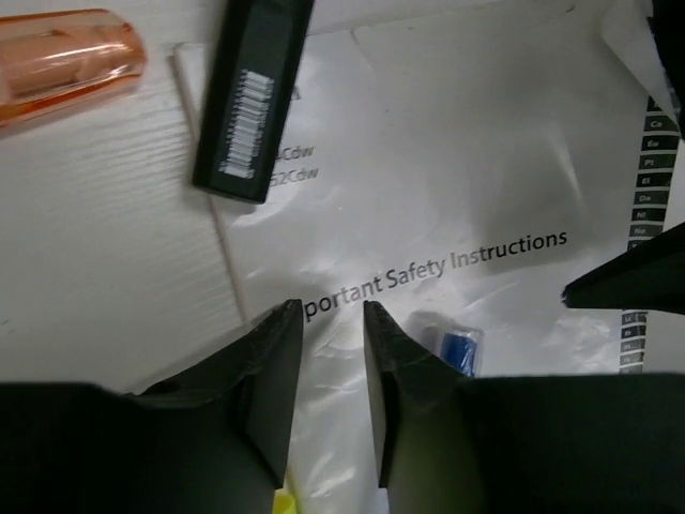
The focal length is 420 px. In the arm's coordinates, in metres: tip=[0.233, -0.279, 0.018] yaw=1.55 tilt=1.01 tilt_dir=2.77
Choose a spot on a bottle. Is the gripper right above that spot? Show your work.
Bottle: pixel (67, 59)
Going straight down, the gripper lands at: (315, 306)
Offset right in the picture ≈ -0.079 m
Offset up in the picture ≈ 0.073 m
Picture right, in the arm's axes = (cos(yaw), sin(yaw)) = (cos(1.55), sin(1.55)) = (0.021, 1.000)
Picture up, in the arm's axes = (-sin(yaw), cos(yaw)) = (-1.000, 0.021)
Move = offset right · picture right + offset up · picture up = -0.079 · (0.021, 1.000) + 0.073 · (-1.000, 0.021) = (-0.075, -0.077) m
Goal = tip + move = (0.233, -0.279) + (-0.075, -0.077) = (0.158, -0.356) m
Distance to move = √((-0.075)² + (-0.077)²) = 0.107 m
Lined up (within 0.02 m)? 0.107 ≥ 0.02, so no
